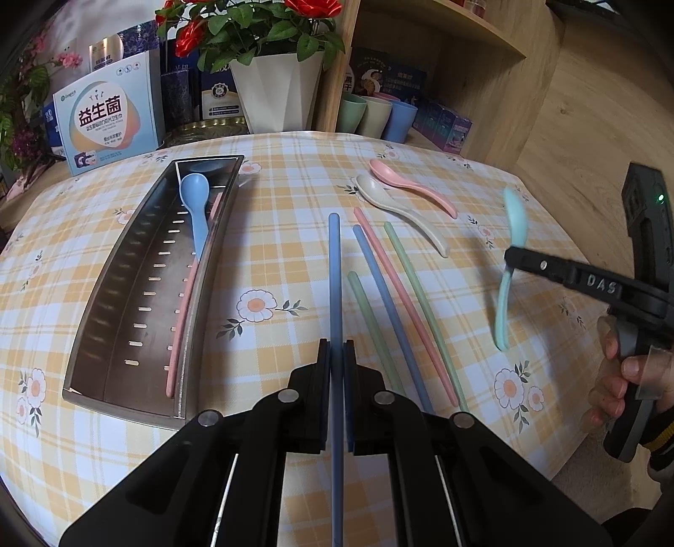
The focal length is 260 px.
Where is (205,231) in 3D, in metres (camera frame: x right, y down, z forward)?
(-0.116, -0.043, 0.209)

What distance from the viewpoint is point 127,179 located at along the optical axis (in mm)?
284

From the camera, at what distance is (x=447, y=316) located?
216mm

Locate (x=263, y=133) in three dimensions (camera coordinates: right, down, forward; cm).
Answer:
(-13.4, -27.5, 41.7)

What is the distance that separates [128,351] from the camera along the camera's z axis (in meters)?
0.144

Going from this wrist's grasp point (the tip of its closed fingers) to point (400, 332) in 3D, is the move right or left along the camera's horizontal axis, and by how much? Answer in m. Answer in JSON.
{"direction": "right", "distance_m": 0.052}

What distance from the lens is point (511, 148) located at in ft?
1.660

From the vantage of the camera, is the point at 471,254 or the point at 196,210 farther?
the point at 471,254

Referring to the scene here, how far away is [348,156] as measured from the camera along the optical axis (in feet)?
1.286

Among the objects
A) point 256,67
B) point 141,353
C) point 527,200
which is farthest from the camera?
point 527,200

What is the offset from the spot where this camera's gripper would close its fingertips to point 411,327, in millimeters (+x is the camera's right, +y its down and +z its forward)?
(62, 4, 71)

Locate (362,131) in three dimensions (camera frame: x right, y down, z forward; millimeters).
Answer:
(58, -318, 492)

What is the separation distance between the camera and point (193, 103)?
0.472m

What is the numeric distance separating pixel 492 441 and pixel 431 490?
2.4 cm

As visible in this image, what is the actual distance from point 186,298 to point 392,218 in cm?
23.4

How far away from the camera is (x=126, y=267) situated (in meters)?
0.168

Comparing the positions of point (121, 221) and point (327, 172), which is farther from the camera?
point (327, 172)

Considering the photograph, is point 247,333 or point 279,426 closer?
point 279,426

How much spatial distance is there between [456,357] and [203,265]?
0.205 m

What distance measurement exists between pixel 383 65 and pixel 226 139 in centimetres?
43.8

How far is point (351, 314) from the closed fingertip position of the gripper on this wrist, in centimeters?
7.2

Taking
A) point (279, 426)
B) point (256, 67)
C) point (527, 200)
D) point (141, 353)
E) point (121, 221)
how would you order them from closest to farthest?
point (279, 426) < point (141, 353) < point (121, 221) < point (256, 67) < point (527, 200)

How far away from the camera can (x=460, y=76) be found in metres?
0.512

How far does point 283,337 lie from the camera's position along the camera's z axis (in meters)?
0.180

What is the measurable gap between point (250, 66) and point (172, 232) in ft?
0.971

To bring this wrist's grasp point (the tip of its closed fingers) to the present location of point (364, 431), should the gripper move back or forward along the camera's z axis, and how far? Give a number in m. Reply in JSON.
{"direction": "back", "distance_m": 0.064}

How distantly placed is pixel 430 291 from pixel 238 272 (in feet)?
0.566
